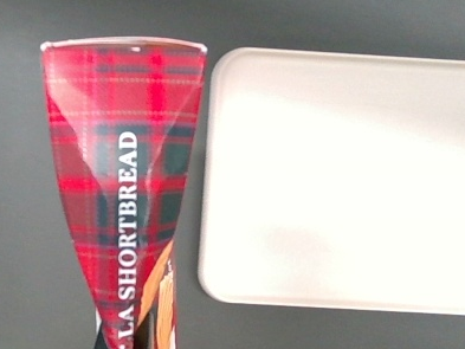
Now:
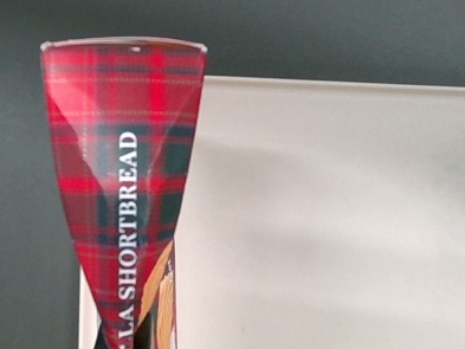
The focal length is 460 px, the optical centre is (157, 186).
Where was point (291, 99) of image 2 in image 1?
[369, 71]
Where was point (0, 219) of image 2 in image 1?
hidden
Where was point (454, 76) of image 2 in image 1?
out of view
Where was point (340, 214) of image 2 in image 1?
[402, 163]
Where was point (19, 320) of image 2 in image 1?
hidden
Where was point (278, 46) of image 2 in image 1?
[361, 28]
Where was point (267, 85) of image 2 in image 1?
[351, 59]
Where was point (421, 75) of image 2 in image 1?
out of view
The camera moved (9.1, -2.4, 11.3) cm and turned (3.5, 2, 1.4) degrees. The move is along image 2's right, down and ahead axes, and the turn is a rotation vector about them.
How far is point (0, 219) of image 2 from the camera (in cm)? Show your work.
In image 1: hidden, so can't triangulate
Depth by eye ≈ 37.2 cm
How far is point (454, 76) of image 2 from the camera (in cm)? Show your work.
In image 1: out of view, so can't triangulate
Depth by eye ≈ 37.4 cm
